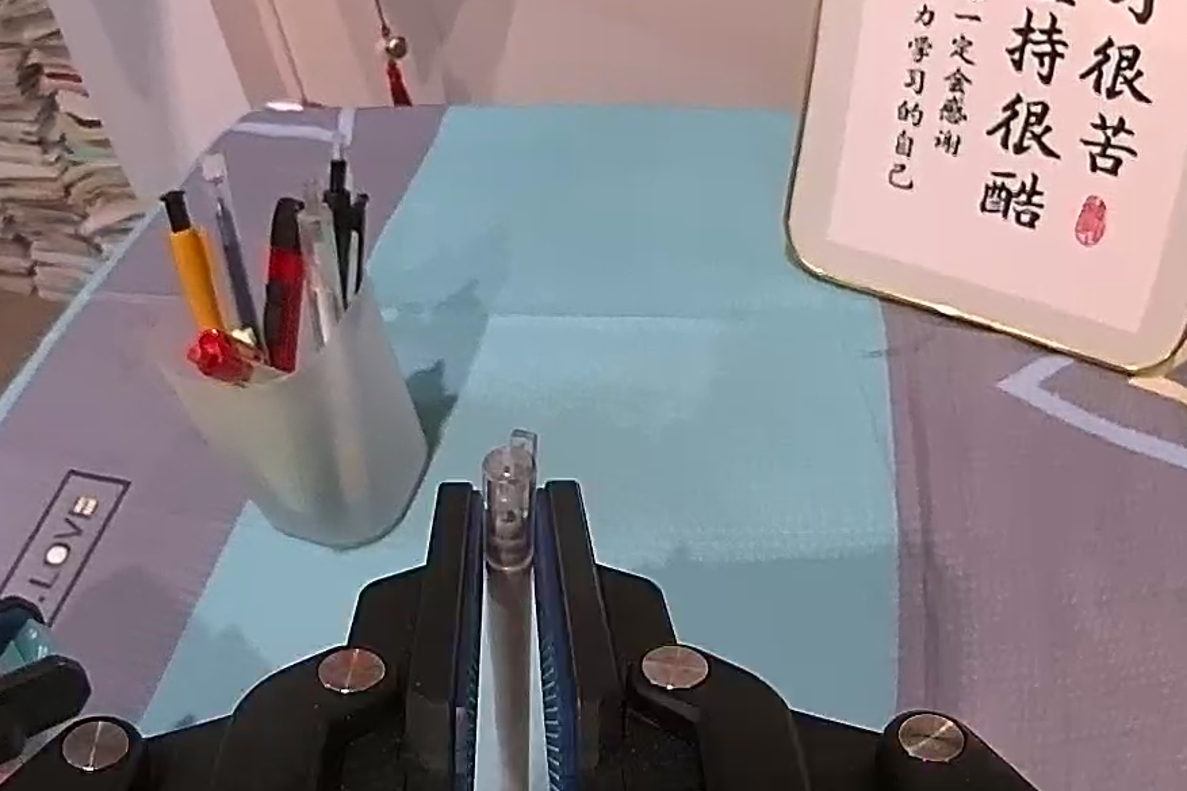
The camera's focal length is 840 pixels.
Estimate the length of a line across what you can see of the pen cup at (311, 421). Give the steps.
Physical span: about 7.1 cm
Edges: (222, 455), (407, 385)
Apparent span = sqrt((407 - 222)^2 + (455 - 385)^2) = 198 px
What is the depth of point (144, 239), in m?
0.49
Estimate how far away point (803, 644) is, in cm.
24.4
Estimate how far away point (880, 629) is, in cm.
24.1
